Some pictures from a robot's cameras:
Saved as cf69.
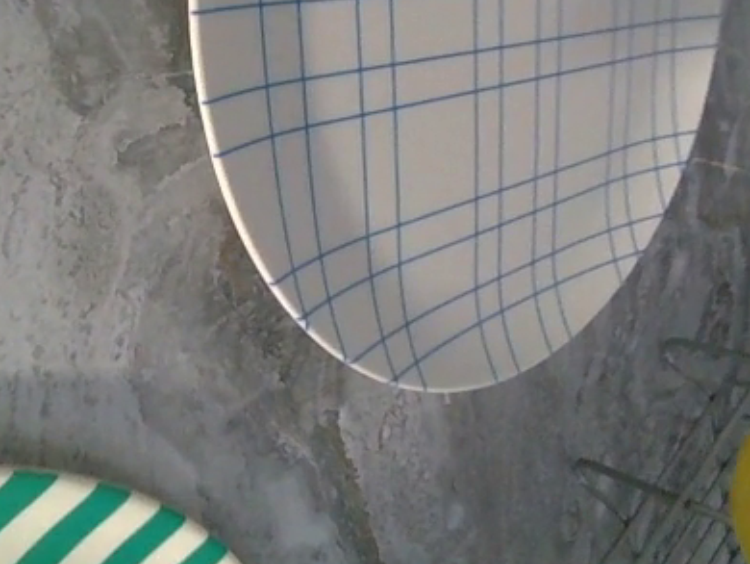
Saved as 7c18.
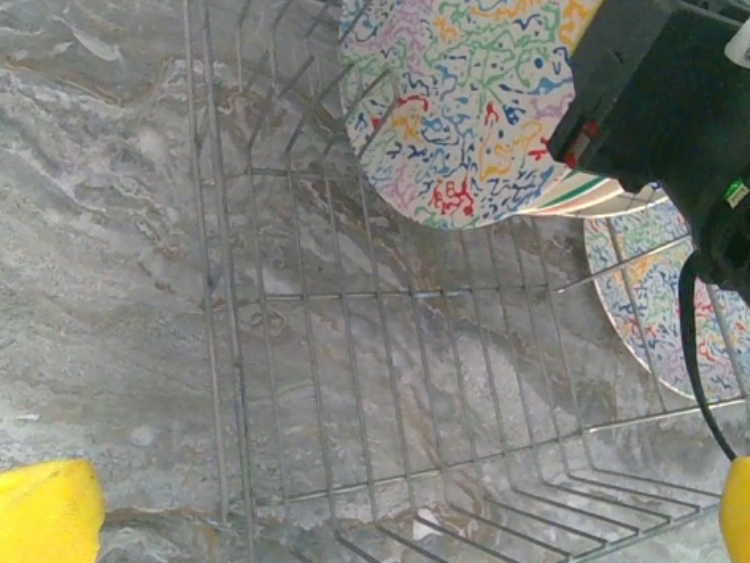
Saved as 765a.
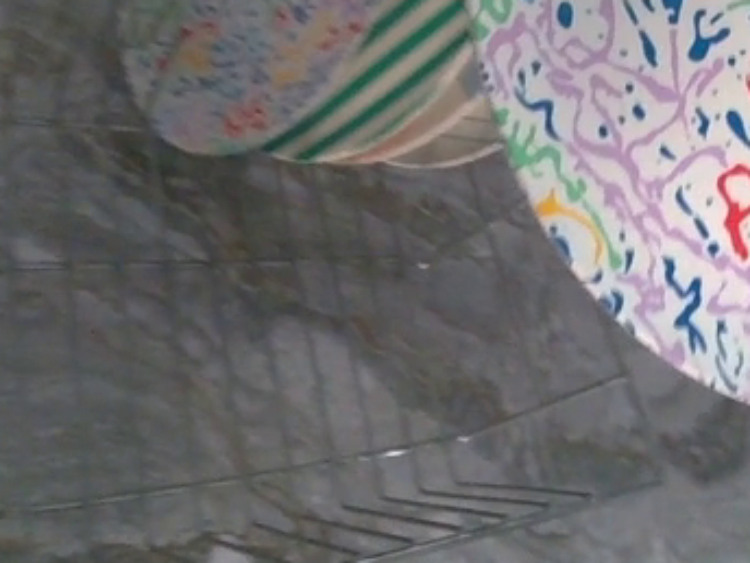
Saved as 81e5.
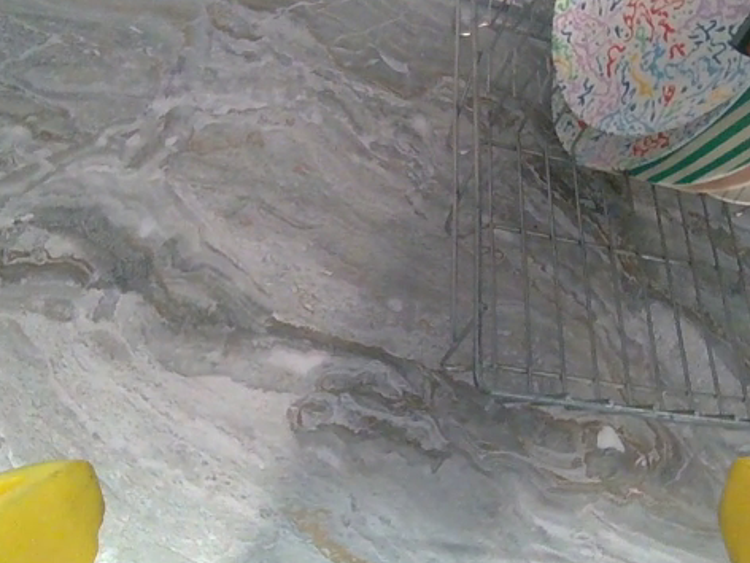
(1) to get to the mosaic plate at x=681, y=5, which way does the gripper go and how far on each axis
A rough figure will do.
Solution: The move is 180 millimetres right, 47 millimetres up and 377 millimetres forward.
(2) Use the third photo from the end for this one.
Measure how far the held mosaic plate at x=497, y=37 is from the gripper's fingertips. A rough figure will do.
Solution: Roughly 287 millimetres.
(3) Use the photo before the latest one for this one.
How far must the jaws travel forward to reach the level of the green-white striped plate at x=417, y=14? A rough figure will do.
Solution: Looks like 348 millimetres.
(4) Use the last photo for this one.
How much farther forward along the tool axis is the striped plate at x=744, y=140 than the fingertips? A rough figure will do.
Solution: About 371 millimetres along the axis.
